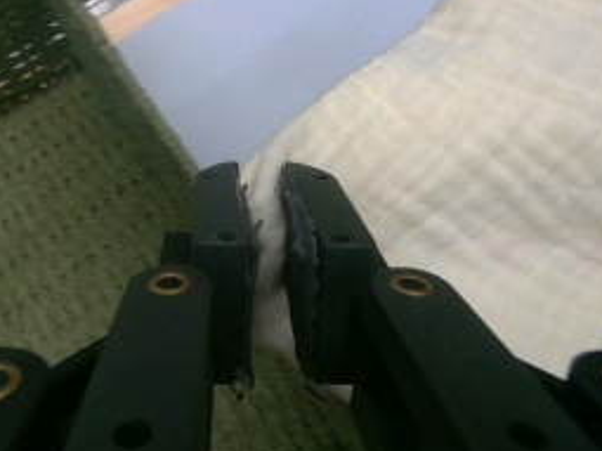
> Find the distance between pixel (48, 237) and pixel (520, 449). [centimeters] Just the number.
30.0
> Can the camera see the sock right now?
no
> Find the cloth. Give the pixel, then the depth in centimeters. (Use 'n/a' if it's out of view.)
(553, 173), 16.8 centimetres
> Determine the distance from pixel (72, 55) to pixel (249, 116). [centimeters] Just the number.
13.0
